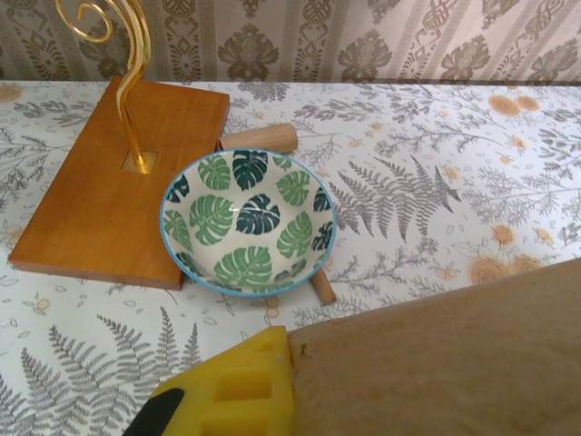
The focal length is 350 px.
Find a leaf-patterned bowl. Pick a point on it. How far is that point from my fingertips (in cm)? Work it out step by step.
Where the fingertips would meet: at (300, 348), depth ≈ 9.4 cm
Leaf-patterned bowl: at (249, 217), depth ≈ 29.8 cm
Ahead = object depth − fingertip depth = 29.8 − 9.4 = 20.4 cm
Right of the fingertips ≈ -3.9 cm
Down from the fingertips ≈ -3.5 cm
Total distance = √(ahead² + right² + down²) = √(20.4² + (-3.9)² + (-3.5)²) = 21.1 cm
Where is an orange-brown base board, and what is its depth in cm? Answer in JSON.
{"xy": [92, 229], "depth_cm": 26.8}
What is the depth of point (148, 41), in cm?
21.4
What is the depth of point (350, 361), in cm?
7.3
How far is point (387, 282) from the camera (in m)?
0.30
